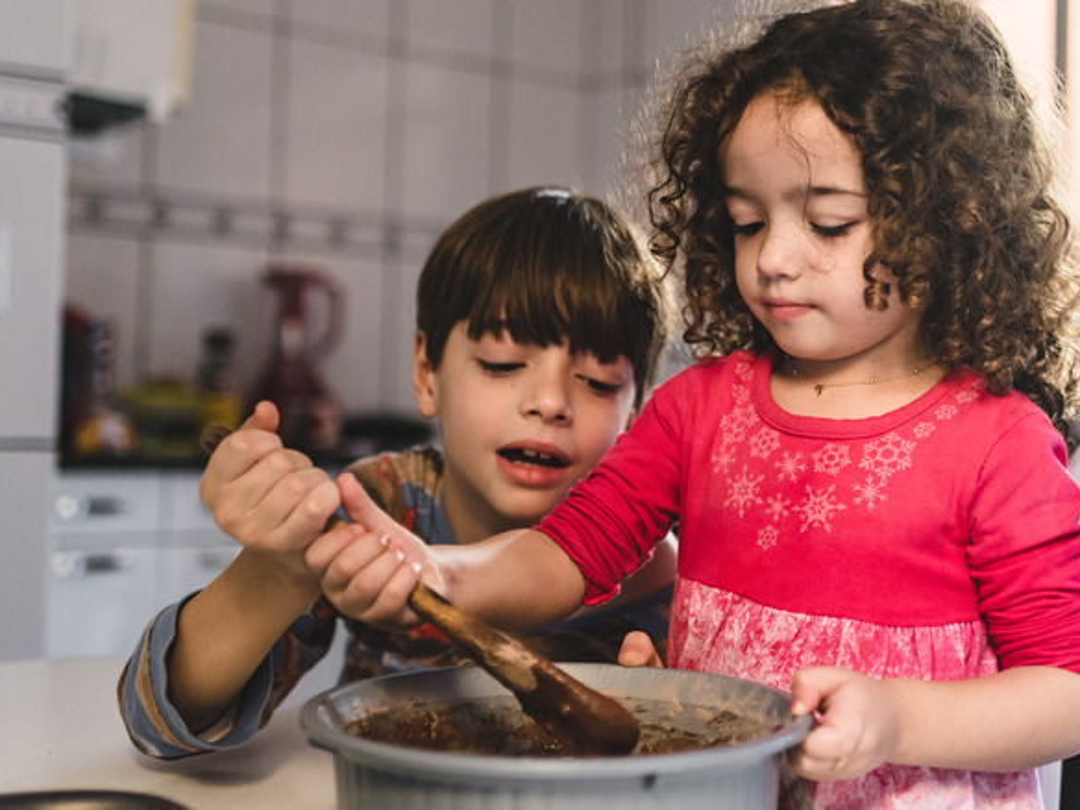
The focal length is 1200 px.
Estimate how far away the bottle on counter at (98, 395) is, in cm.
271.4
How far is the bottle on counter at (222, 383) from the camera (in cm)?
304.1
